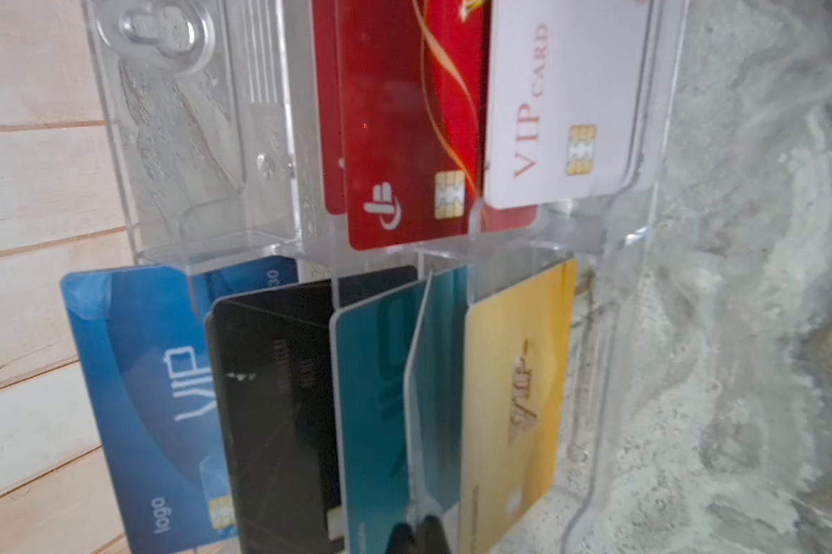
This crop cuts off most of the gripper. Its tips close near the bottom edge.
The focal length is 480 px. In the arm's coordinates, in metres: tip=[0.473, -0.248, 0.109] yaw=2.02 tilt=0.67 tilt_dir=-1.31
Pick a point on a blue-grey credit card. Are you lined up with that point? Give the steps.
Blue-grey credit card: at (133, 310)
Spot straight below the gripper: (559, 374)
Gap right in the picture: about -0.080 m
Gap up in the picture: about 0.030 m
Picture right, in the arm's axes = (cos(yaw), sin(yaw)) = (cos(2.02), sin(2.02)) = (-0.434, 0.901)
Picture up, in the arm's axes = (-sin(yaw), cos(yaw)) = (-0.901, -0.434)
Move = gap right * picture right + gap up * picture up = -0.080 * (-0.434, 0.901) + 0.030 * (-0.901, -0.434) = (0.008, -0.085) m
New position = tip + move = (0.473, -0.248) + (0.008, -0.085) = (0.481, -0.333) m
Distance to move = sqrt(0.008^2 + (-0.085)^2) = 0.085 m
Lined up (within 0.02 m)? 0.085 >= 0.02, so no
